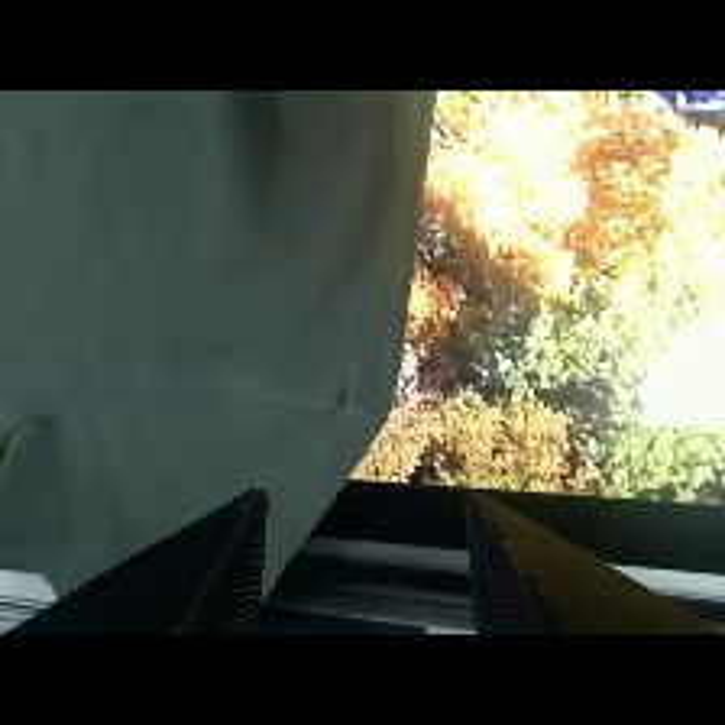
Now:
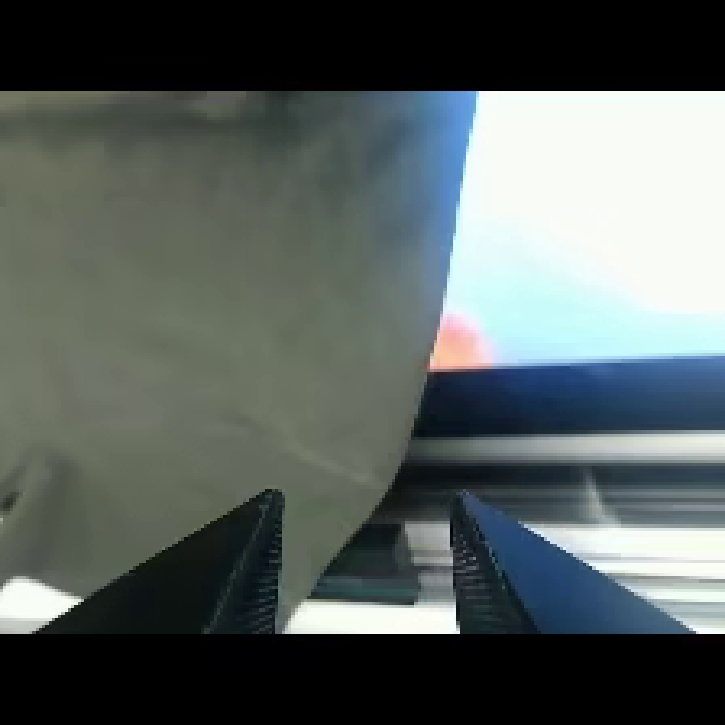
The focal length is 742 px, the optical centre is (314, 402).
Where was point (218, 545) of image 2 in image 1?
on the gripper
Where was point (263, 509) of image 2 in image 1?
on the gripper
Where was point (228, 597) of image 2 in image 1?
on the gripper
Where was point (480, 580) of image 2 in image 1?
on the gripper
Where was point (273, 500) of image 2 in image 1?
on the gripper
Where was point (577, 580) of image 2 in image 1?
on the gripper
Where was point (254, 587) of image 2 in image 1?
on the gripper
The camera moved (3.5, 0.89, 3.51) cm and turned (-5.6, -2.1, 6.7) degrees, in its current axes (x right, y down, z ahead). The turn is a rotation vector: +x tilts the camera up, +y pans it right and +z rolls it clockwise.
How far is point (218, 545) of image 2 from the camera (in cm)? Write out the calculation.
Match in image 1: it moves with the camera, so can't triangulate
Depth ~ 13.1 cm
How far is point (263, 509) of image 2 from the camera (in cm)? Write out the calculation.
Match in image 1: it moves with the camera, so can't triangulate
Depth ~ 15.1 cm
